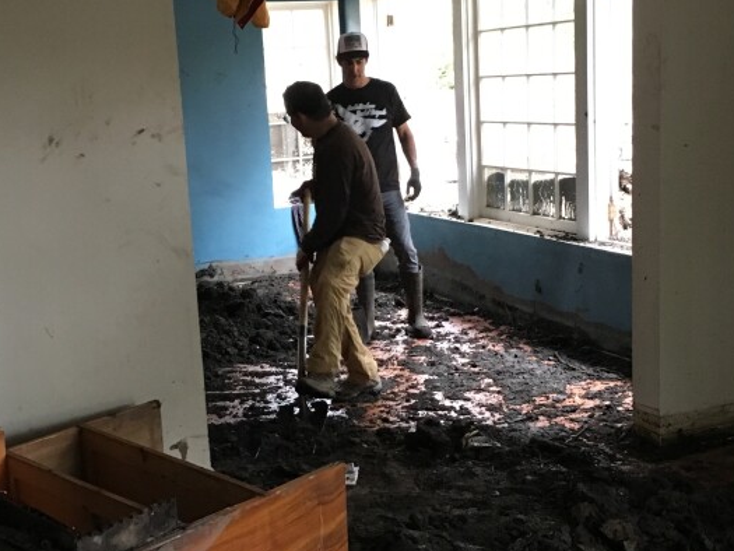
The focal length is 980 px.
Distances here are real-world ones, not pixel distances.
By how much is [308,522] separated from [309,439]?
62.9 inches

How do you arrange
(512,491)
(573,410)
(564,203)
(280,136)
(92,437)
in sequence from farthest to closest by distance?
(280,136), (564,203), (573,410), (512,491), (92,437)

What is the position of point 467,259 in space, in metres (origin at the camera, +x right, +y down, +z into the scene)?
(0.65, -0.10, 6.37)

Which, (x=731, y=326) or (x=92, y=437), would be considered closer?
(x=92, y=437)

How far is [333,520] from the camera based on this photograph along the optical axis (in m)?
2.53

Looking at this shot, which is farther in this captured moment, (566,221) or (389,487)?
(566,221)

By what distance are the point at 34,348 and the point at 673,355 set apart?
2352 millimetres

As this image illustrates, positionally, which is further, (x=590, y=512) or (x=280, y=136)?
(x=280, y=136)

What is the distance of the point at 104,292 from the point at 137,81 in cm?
64

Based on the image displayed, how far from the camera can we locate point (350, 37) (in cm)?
573

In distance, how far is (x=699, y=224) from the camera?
12.3 feet

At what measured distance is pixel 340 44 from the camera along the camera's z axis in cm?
579

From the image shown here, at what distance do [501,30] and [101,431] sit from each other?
401 cm

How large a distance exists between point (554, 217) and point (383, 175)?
3.36 ft

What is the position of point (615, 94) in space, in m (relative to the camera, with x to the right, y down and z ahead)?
(1.29, -0.94, 5.12)

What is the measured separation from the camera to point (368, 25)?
7.32 metres

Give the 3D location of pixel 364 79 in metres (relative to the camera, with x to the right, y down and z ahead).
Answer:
(-0.02, -1.18, 5.85)

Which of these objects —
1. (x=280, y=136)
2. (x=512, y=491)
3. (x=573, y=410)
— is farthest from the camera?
(x=280, y=136)

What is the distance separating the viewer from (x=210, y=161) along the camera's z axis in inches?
288

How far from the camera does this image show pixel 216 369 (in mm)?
5204

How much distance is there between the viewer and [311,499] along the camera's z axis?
2466 millimetres

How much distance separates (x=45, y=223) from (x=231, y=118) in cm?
463

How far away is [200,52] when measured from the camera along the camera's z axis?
714 centimetres
